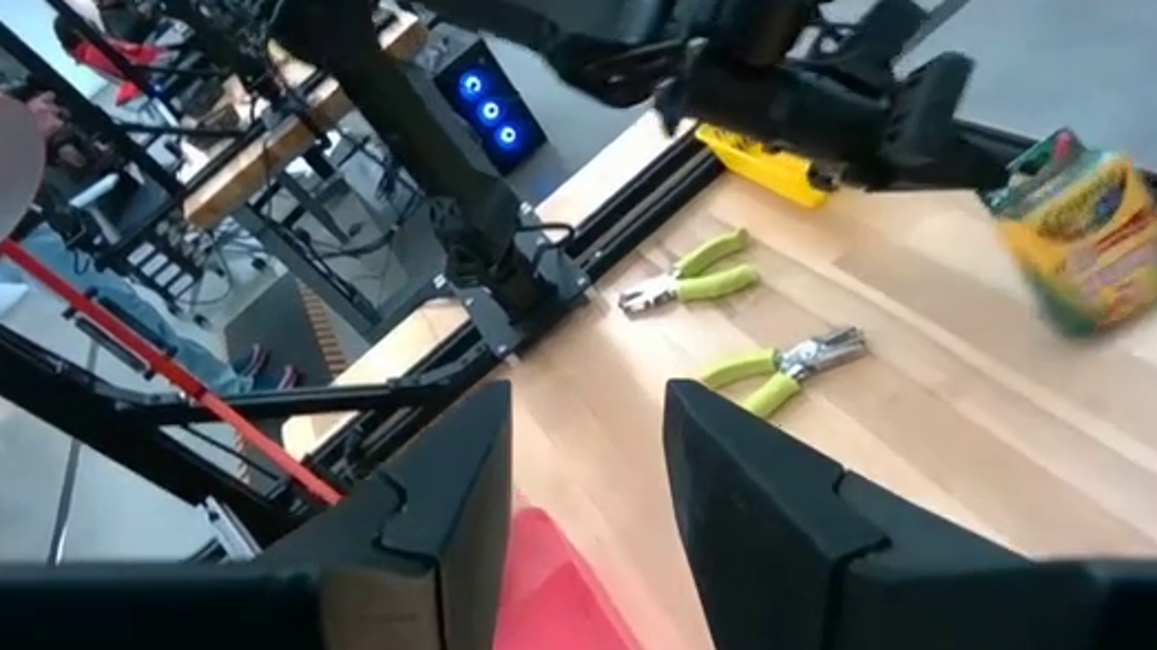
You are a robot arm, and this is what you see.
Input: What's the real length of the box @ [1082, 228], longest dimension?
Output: 130 millimeters.
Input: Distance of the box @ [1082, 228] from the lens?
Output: 432 millimeters.
